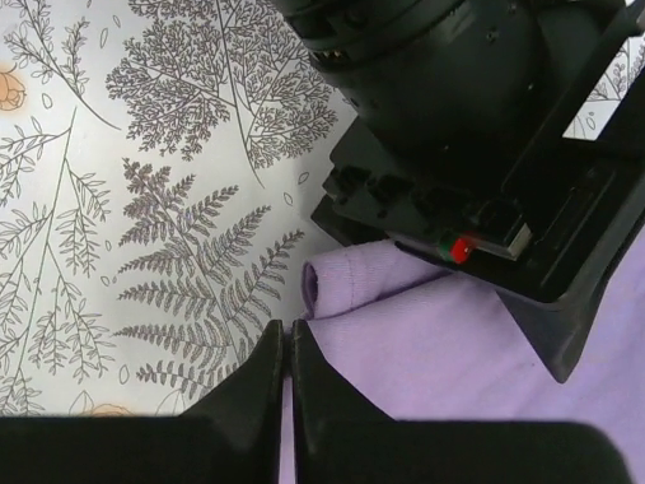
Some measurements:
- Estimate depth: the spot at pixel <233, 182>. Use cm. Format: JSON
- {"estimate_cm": 23.6}
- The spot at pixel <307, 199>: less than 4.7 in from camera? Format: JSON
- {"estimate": false}
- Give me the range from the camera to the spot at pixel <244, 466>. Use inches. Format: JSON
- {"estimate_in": 1.7}
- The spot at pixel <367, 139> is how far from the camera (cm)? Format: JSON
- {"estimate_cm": 17.8}
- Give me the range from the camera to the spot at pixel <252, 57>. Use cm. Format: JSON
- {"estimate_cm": 23.4}
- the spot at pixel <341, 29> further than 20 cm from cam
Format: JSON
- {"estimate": false}
